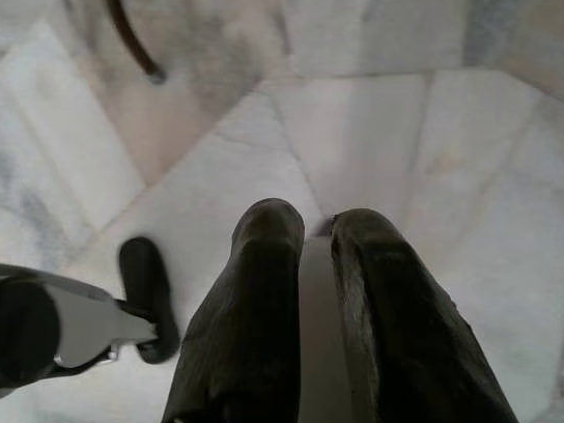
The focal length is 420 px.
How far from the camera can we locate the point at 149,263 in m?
0.64

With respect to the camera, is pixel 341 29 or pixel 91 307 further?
pixel 341 29

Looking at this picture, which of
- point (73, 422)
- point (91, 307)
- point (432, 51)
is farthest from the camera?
point (73, 422)

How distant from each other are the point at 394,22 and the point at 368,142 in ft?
0.57

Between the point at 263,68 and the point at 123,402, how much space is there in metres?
0.57

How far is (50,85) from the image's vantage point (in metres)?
0.64

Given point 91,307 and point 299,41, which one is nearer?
point 91,307

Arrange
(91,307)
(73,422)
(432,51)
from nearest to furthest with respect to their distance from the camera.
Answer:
(91,307), (432,51), (73,422)

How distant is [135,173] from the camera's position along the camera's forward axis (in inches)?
25.36

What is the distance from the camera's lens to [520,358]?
63.6 cm

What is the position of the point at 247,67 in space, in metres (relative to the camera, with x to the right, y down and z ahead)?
(-0.052, -0.212, 0.607)

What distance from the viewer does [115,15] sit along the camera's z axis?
50.6 cm

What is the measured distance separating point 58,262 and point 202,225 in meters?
0.24

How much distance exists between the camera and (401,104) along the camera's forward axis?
24.02 inches

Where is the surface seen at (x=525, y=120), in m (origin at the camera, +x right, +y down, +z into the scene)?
(0.358, -0.134, 0.605)

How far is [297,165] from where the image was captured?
0.63 meters

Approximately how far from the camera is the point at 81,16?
24.46 inches

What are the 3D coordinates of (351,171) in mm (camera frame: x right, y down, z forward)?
(105, -60, 625)

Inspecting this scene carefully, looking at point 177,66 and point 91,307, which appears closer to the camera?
point 91,307

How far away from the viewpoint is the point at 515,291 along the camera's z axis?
628mm

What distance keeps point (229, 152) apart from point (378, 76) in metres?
0.25

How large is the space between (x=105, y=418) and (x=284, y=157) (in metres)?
0.51

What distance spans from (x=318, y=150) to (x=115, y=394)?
0.50m
